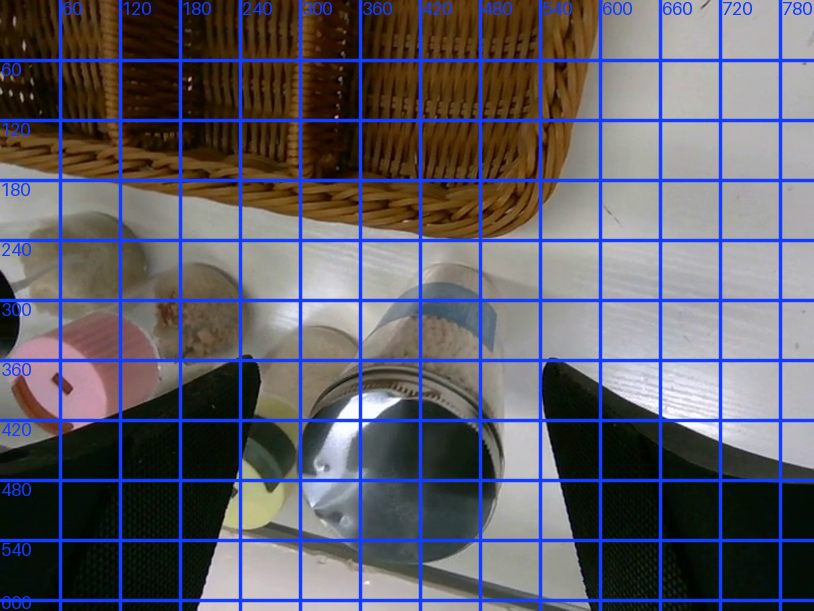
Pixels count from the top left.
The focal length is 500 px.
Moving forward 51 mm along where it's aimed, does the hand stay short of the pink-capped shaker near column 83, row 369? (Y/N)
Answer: N
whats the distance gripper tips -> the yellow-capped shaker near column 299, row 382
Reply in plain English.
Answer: approx 105 mm
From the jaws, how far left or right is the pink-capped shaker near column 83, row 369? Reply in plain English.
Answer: I'd say 129 mm to the left.
